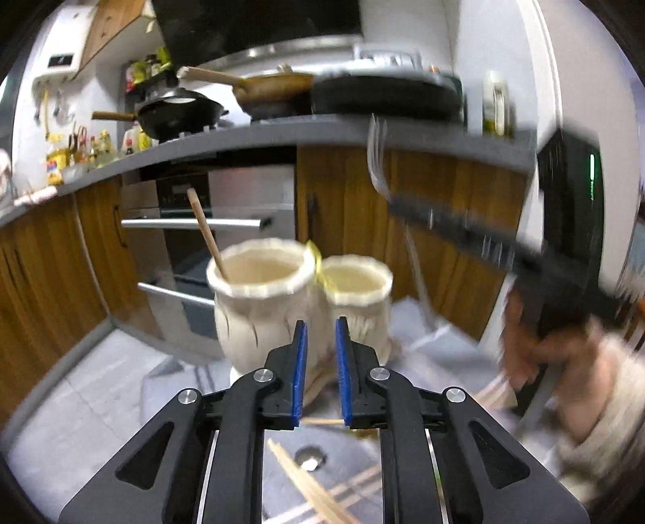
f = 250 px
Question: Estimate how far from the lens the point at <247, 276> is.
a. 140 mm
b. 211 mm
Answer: b.

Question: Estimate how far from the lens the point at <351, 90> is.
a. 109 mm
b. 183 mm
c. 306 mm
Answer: c.

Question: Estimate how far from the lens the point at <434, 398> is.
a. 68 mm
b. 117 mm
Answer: a.

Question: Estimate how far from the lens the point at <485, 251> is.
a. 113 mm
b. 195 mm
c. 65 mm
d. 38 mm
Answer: a.

